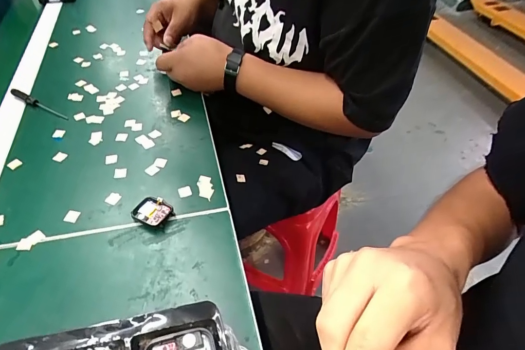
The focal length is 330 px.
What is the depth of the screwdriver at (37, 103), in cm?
55.7
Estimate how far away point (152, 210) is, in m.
0.402
